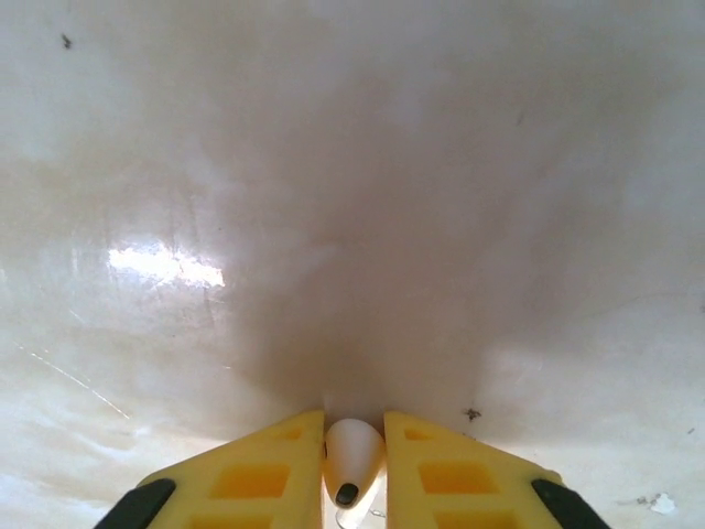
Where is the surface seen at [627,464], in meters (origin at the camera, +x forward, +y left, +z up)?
(0.099, -0.063, -0.045)

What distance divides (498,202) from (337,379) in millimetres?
46

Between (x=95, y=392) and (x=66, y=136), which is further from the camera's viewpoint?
(x=95, y=392)

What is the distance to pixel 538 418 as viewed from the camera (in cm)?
9.2

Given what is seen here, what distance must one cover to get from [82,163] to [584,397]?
0.341 ft

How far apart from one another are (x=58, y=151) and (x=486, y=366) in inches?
3.33

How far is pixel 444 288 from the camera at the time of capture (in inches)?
3.10

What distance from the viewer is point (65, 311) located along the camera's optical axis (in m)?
0.081

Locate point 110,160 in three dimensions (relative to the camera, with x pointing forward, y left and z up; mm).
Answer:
(69, 39, 17)

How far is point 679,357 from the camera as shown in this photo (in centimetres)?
8.6

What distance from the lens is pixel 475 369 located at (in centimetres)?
8.7

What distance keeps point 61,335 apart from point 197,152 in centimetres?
4.7

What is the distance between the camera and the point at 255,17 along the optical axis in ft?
0.197

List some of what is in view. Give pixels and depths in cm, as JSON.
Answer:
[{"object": "table", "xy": [353, 165], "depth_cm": 6.9}]

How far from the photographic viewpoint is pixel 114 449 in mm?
96

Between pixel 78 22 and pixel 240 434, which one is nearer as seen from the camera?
pixel 78 22

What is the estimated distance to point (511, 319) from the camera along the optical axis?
82 millimetres
